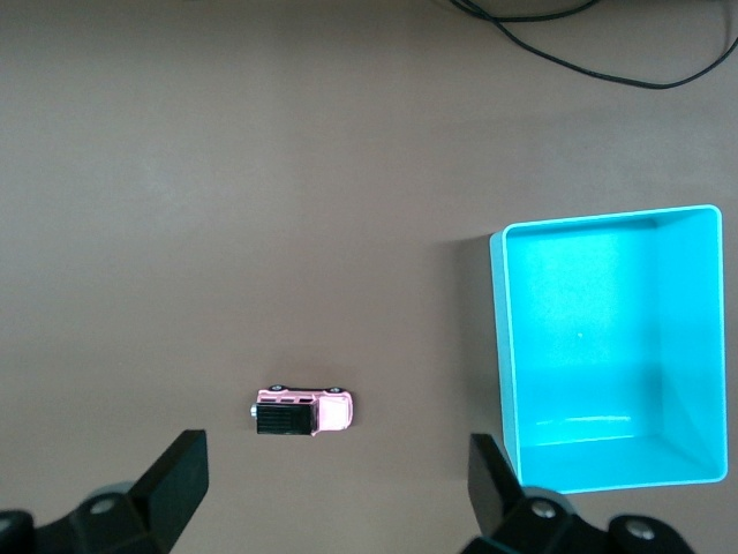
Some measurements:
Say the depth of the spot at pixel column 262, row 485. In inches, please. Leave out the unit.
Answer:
24.7
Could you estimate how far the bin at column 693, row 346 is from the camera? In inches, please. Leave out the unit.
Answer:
21.3
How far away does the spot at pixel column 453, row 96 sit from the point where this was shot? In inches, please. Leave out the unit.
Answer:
22.5
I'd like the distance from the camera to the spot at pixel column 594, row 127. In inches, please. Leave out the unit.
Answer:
22.5
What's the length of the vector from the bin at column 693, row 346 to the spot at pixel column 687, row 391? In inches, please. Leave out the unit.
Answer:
2.5
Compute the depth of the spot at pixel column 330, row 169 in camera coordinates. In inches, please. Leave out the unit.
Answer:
22.9
